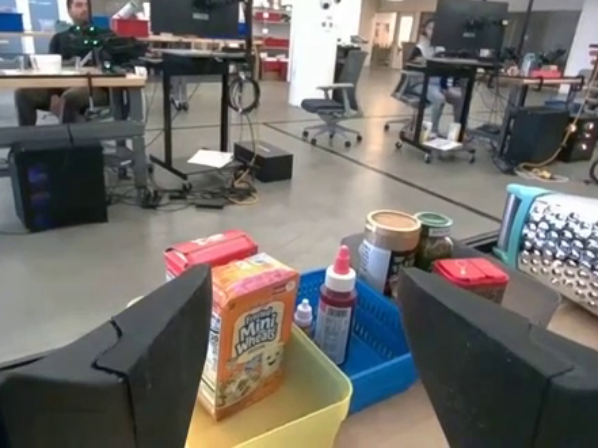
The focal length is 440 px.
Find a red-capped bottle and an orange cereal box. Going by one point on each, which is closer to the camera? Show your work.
Red-capped bottle: pixel (336, 303), depth ≈ 40.0 cm
Orange cereal box: pixel (255, 284), depth ≈ 32.8 cm
Depths: 32.8 < 40.0
Closer: orange cereal box
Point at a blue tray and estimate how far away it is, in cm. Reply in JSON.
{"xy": [379, 368], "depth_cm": 35.0}
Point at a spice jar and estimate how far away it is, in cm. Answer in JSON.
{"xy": [435, 224], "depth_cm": 49.1}
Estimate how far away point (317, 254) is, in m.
2.407
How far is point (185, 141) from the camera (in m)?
4.038
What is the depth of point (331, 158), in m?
4.155
